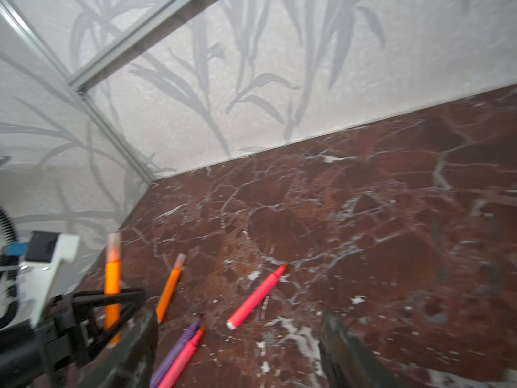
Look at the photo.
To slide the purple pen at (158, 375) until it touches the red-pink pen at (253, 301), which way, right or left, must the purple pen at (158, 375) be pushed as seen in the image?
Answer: right
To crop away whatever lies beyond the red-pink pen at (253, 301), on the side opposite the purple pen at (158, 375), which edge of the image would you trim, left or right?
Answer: right
